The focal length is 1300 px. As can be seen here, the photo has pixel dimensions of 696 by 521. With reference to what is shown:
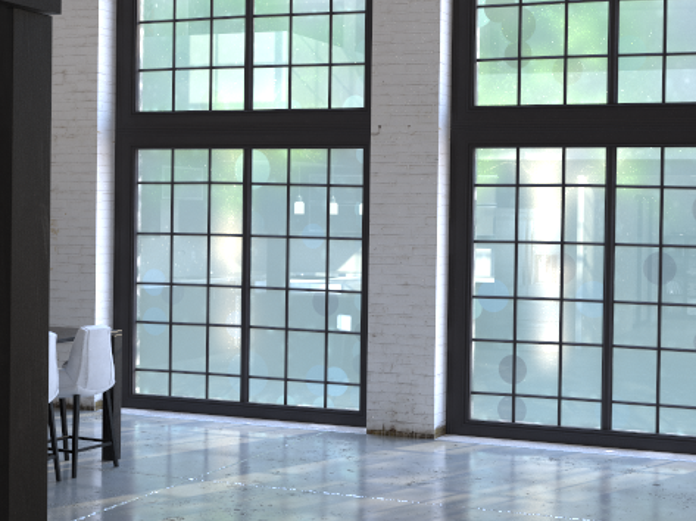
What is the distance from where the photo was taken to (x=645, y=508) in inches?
297

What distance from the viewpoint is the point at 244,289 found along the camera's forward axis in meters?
10.7

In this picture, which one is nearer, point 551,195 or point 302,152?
point 551,195

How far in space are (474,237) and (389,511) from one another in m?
3.08

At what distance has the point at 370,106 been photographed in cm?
1020

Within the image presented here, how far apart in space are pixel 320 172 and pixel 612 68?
249 centimetres

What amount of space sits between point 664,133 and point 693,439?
2.20 meters

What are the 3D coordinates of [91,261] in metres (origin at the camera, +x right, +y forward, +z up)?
(-2.13, 10.98, 0.00)

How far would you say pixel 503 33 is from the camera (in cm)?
980

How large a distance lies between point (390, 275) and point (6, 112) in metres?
6.71

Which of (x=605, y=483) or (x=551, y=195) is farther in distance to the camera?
(x=551, y=195)

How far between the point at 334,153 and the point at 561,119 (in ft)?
6.18

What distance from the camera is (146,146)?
11.0 meters

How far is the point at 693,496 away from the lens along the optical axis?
785cm

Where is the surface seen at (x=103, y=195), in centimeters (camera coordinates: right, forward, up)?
(-205, 1104, 55)

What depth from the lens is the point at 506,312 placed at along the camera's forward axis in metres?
9.86

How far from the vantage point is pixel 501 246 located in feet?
32.4

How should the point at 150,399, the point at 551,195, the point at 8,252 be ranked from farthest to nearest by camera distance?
the point at 150,399
the point at 551,195
the point at 8,252

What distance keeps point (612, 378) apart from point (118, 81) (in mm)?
4839

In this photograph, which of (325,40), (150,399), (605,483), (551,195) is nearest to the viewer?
(605,483)

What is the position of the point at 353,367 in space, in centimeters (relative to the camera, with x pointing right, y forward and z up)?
(5, 1039, -85)

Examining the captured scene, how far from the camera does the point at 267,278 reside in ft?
35.0

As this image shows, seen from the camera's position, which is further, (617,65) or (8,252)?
(617,65)
